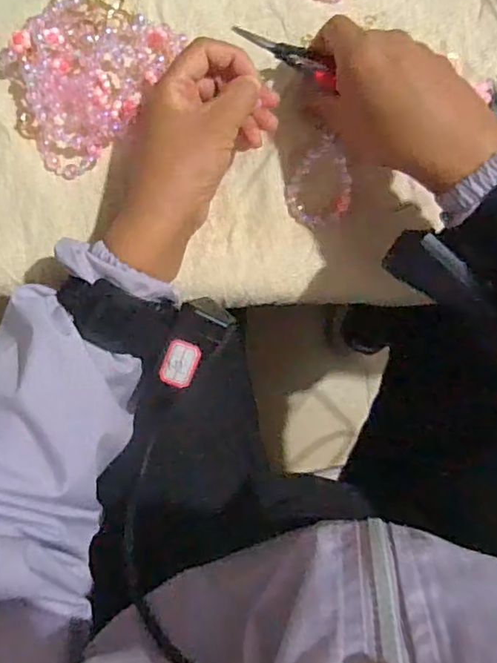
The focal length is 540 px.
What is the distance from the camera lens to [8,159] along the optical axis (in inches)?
13.54

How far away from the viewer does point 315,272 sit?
386mm

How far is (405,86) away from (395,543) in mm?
234

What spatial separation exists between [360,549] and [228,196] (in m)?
0.235

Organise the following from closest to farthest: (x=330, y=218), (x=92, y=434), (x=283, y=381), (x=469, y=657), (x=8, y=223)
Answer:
(x=469, y=657), (x=92, y=434), (x=8, y=223), (x=330, y=218), (x=283, y=381)

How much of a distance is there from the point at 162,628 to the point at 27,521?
0.088m

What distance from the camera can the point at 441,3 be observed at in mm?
404

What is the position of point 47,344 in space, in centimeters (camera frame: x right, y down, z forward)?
(-11.2, 0.7, 29.4)

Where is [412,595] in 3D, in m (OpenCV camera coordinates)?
(0.055, 0.088, 0.213)

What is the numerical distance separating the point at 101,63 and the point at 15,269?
0.506 feet

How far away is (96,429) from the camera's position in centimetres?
30.8

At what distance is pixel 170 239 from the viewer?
0.314 metres

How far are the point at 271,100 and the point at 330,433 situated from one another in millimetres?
655

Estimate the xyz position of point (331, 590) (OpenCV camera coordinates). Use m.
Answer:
(0.028, 0.091, 0.218)

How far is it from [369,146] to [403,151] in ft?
0.071

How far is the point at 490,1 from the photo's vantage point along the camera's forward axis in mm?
411

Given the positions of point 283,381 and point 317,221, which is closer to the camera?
point 317,221

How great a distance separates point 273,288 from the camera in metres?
0.385

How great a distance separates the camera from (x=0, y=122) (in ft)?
1.118

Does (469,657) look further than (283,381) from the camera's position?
No

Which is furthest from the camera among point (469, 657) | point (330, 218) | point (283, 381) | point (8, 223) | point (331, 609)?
point (283, 381)

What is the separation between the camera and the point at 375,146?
1.047ft

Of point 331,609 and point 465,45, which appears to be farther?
point 465,45
